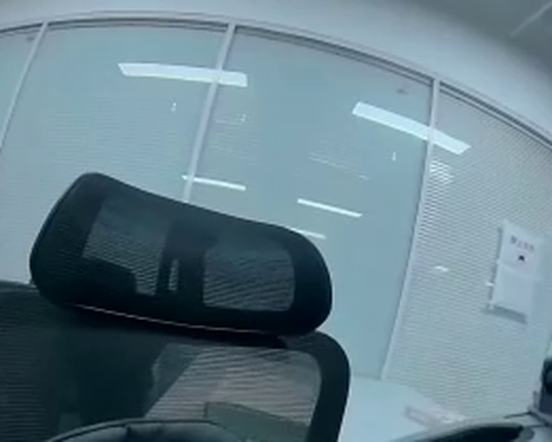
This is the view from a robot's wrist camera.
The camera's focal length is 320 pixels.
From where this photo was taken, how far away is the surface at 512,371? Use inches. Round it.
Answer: I'd say 55 inches.
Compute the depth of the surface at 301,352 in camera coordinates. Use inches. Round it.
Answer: Its depth is about 17 inches.
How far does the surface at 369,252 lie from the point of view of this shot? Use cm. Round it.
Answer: 144 centimeters from the camera.
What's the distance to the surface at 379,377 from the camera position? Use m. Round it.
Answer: The depth is 1.33 meters.
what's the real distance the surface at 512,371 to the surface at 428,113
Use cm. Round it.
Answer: Just about 143 centimeters.
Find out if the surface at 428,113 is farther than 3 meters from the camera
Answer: no
